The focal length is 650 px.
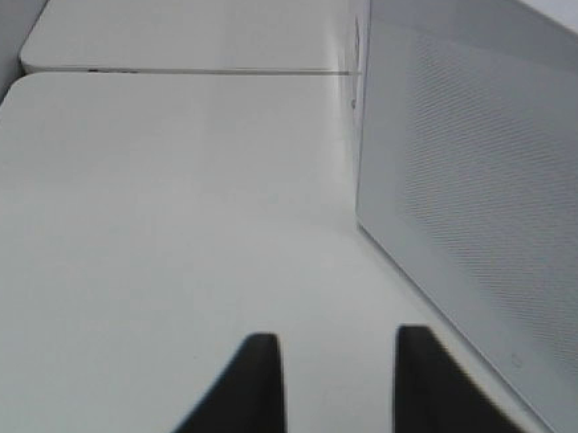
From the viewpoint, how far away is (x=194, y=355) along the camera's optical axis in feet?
1.470

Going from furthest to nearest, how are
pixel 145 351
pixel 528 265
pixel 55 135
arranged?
pixel 55 135 → pixel 145 351 → pixel 528 265

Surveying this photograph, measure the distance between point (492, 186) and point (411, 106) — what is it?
0.073 meters

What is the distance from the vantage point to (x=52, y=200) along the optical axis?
55.6 centimetres

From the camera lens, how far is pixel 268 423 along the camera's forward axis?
0.099m

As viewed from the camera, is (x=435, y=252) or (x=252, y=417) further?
(x=435, y=252)

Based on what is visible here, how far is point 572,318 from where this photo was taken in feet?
1.106

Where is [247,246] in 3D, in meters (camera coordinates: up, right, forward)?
(-0.024, -0.032, 0.513)

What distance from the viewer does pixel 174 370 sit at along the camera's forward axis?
44.1 centimetres

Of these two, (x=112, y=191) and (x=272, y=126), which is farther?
(x=272, y=126)

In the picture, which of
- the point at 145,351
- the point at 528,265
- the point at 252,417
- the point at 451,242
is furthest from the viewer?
the point at 145,351

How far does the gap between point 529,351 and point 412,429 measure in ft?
1.039

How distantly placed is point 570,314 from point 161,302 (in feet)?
0.917

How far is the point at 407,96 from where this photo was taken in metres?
0.389

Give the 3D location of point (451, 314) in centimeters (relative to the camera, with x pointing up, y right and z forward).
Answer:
(-6.8, 11.3, 44.9)

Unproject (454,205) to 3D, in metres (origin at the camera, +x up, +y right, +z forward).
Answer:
(0.006, 0.100, 0.391)

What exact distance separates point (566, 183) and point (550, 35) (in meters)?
0.070

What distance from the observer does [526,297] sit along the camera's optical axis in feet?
1.192

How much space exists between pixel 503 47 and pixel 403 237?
0.610 feet

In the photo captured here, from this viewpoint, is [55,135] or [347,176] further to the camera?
[55,135]

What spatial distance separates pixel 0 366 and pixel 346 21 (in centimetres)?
49.8

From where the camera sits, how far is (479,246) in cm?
38.5

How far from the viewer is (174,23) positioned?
73.9 centimetres
